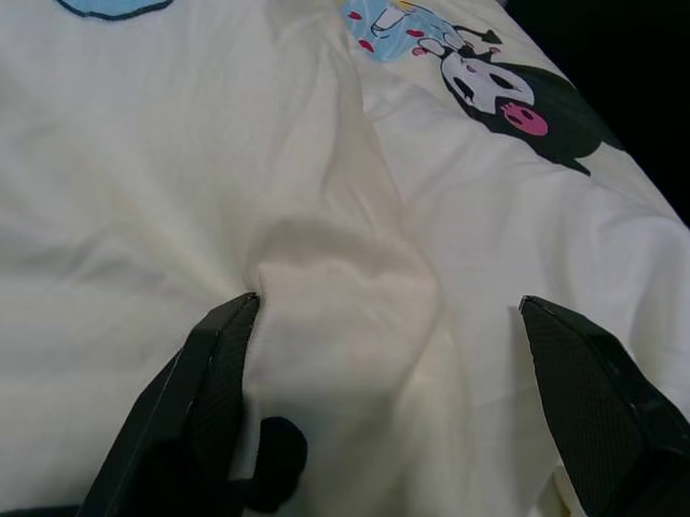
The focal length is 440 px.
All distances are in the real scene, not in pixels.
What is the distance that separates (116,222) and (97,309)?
0.02 metres

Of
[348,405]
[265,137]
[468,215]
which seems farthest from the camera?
[468,215]

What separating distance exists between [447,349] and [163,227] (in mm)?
79

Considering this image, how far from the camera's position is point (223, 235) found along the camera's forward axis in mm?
112

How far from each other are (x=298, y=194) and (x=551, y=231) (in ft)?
0.28

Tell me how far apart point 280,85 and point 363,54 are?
0.22 metres

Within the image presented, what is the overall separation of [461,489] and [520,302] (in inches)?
2.03

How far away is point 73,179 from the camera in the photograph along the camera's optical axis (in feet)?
0.38

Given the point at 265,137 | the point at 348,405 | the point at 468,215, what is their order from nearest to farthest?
1. the point at 348,405
2. the point at 265,137
3. the point at 468,215

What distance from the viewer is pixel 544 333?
0.337 ft

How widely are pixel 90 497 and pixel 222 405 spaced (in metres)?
0.02

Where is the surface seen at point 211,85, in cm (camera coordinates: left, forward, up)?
(3.8, 12.6, 4.9)

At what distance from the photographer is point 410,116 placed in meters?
0.17

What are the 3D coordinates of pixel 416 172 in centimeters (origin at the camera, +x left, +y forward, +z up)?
(-2.5, 15.2, 2.8)

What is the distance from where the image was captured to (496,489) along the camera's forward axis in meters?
0.10

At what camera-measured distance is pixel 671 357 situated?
4.60 inches

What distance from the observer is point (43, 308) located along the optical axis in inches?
3.92

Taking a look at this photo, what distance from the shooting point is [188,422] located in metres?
0.07

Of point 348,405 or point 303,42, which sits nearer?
point 348,405

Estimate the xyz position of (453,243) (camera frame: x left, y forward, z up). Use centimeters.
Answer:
(-3.3, 13.3, 0.3)

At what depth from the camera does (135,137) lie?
0.12 m

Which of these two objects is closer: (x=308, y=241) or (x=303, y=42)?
(x=308, y=241)
